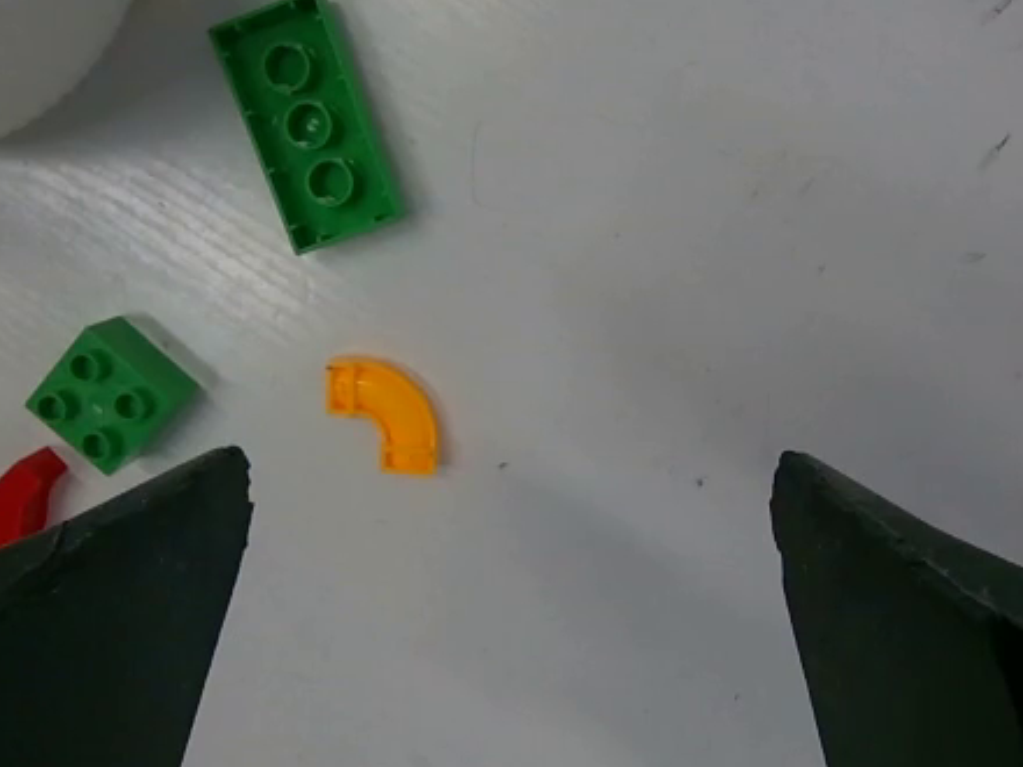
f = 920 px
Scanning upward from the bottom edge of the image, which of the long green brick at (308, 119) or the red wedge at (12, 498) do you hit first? the red wedge
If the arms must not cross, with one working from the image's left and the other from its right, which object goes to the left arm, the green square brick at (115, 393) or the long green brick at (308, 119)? the green square brick
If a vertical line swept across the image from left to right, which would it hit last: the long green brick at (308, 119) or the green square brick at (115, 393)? the long green brick
